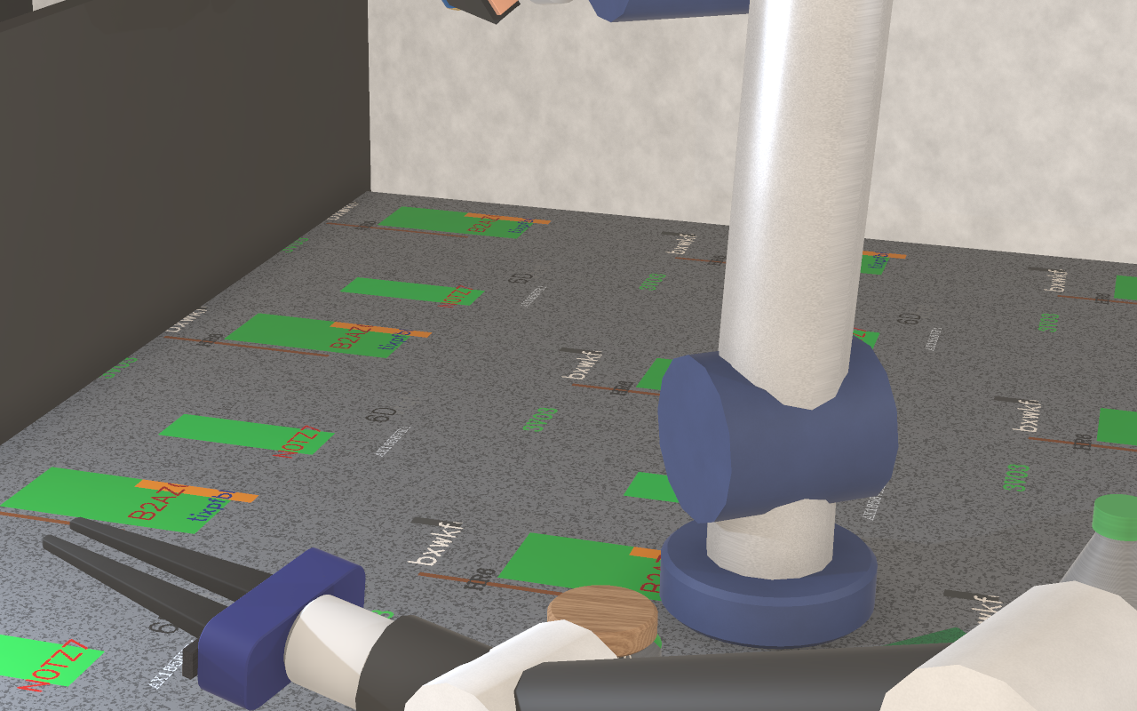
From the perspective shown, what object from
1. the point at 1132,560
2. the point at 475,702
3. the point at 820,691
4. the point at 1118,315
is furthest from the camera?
the point at 1118,315

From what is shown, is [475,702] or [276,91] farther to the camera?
[276,91]

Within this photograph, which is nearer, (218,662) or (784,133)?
(218,662)

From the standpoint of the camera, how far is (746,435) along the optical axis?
1.211 metres

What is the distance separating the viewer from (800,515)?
125.5cm

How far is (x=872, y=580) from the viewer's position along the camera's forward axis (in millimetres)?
1281

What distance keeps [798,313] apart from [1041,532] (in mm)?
329

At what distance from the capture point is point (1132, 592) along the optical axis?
104.9 cm

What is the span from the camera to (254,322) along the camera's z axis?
1810mm

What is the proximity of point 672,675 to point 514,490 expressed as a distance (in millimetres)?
677

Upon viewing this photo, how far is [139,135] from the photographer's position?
1.700 metres

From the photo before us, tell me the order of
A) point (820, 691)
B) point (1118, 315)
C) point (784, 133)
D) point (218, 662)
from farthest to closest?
1. point (1118, 315)
2. point (784, 133)
3. point (218, 662)
4. point (820, 691)

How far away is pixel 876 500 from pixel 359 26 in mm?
922

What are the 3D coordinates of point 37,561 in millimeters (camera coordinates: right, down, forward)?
(-350, 136, 1355)

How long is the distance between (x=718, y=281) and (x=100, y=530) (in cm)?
100.0

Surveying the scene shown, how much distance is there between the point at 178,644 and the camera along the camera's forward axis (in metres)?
1.250

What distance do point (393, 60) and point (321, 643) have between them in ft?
12.291

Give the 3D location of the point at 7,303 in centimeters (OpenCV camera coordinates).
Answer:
(-41.7, -3.9, 152.6)

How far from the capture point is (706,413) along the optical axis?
123.3 centimetres

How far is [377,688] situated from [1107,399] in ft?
3.008

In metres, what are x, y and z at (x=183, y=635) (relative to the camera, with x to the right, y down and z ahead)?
(-0.237, 0.172, 1.262)

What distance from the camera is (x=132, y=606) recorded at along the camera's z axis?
129.6cm
